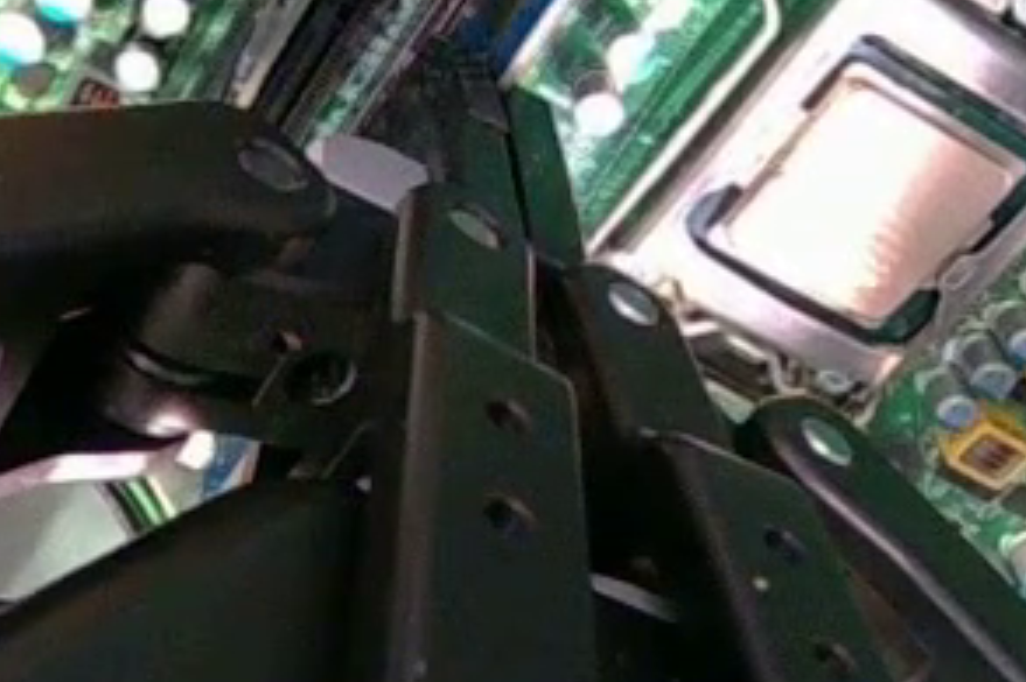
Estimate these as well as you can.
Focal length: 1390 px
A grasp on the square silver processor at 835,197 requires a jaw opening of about six centimetres.
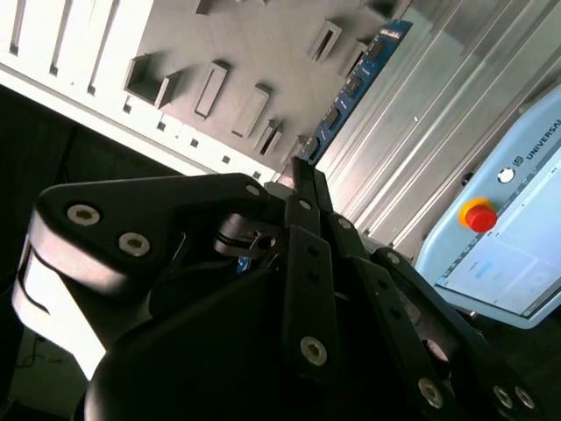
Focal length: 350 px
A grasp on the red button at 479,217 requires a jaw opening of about three centimetres.
